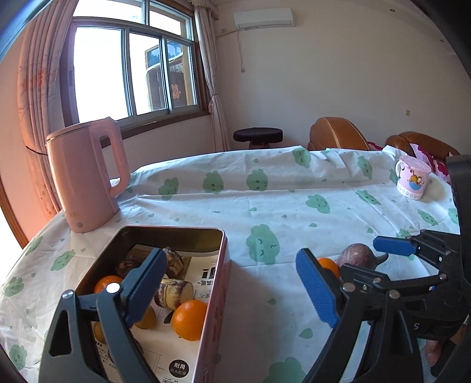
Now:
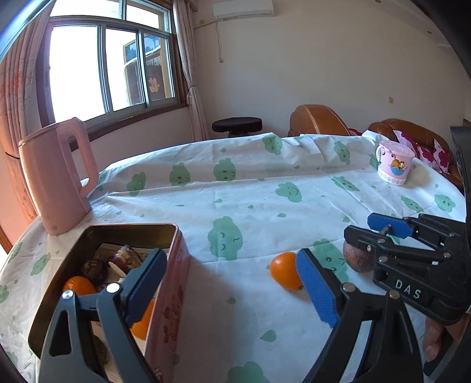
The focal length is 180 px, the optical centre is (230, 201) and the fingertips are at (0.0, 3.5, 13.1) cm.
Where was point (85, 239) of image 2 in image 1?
[119, 238]
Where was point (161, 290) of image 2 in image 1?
[213, 292]
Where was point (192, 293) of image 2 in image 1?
[233, 294]
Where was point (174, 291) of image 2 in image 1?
[221, 292]
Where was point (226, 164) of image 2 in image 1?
[259, 174]
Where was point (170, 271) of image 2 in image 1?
[220, 273]
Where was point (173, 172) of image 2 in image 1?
[207, 179]
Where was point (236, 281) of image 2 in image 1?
[275, 283]
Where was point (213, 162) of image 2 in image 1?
[246, 171]
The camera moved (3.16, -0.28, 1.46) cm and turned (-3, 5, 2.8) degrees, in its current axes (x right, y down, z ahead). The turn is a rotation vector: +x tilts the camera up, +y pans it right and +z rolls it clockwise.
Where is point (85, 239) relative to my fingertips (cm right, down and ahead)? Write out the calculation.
Same point in image 1: (119, 238)
Lens distortion: too large to triangulate
Depth by eye ~ 18.1 cm
Right of the camera ~ -19.6 cm
Down from the camera ~ 5.1 cm
From the fingertips = (right, down, depth) - fingertips = (-19.6, 5.1, 18.1) - (0.0, 3.5, 13.1) = (-19.6, 1.6, 5.0) cm
Would the fingertips close on that exact spot? no
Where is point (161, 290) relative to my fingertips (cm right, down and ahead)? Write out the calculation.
Same point in image 1: (213, 292)
Lens distortion: too large to triangulate
Depth by eye ~ 11.8 cm
Right of the camera ~ -5.3 cm
Down from the camera ~ 6.8 cm
From the fingertips = (right, down, depth) - fingertips = (-5.3, 6.8, 11.8) - (0.0, 3.5, 13.1) = (-5.3, 3.3, -1.3) cm
Would the fingertips close on that exact spot? no
